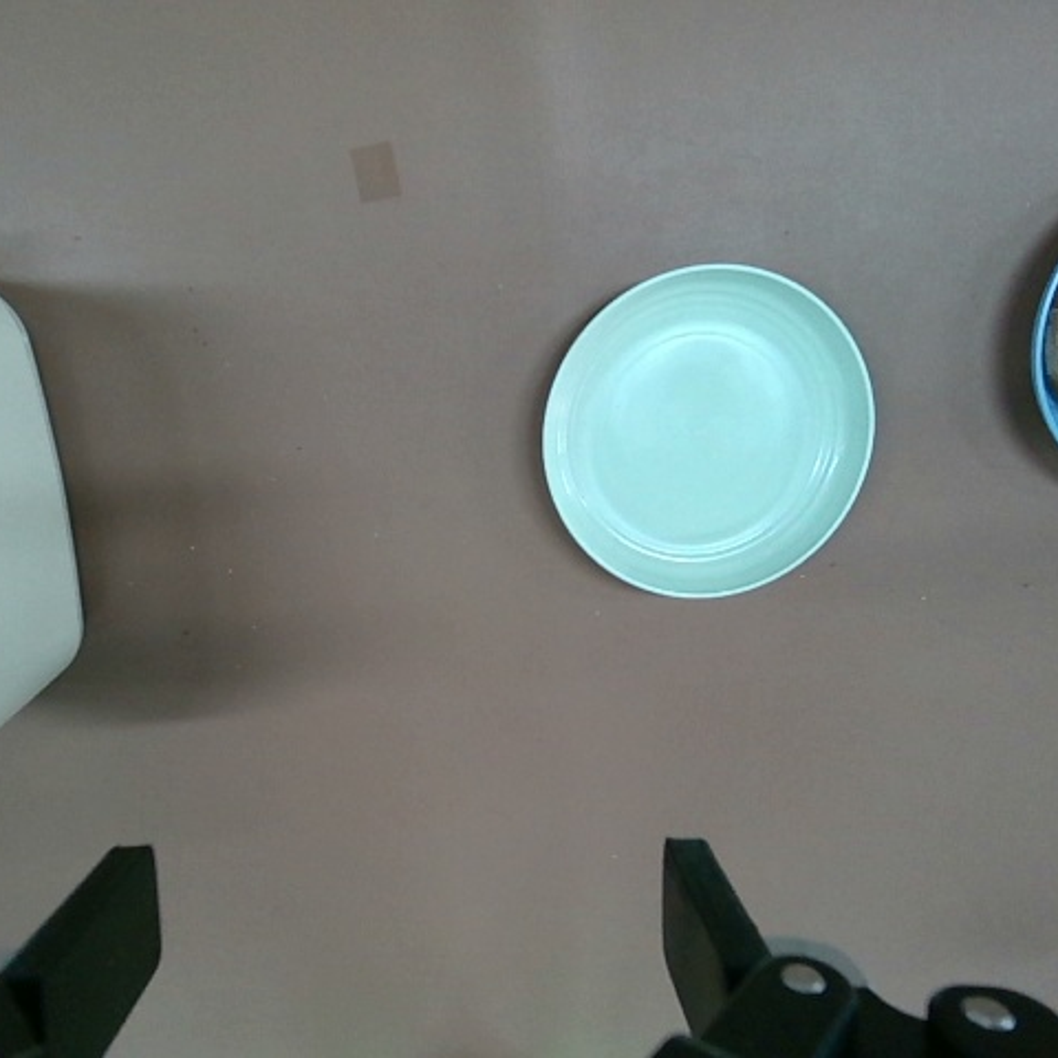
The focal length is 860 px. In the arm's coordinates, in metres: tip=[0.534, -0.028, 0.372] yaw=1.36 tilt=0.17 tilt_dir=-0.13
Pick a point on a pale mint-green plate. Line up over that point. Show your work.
Pale mint-green plate: pixel (710, 408)
Going straight down, the gripper lands at: (444, 483)
Error right in the image ≈ 0.164 m
Error up in the image ≈ 0.043 m
Image right, in the arm's axes = (cos(yaw), sin(yaw)) = (cos(1.36), sin(1.36)) = (0.209, 0.978)
Image up, in the arm's axes = (-sin(yaw), cos(yaw)) = (-0.978, 0.209)
Move = error right * image right + error up * image up = 0.164 * (0.209, 0.978) + 0.043 * (-0.978, 0.209) = (-0.008, 0.169) m
Goal = tip + move = (0.534, -0.028) + (-0.008, 0.169) = (0.526, 0.141) m
Length of the move = sqrt((-0.008)^2 + 0.169^2) = 0.169 m
Lined up already (within 0.02 m)? 0.169 >= 0.02, so no
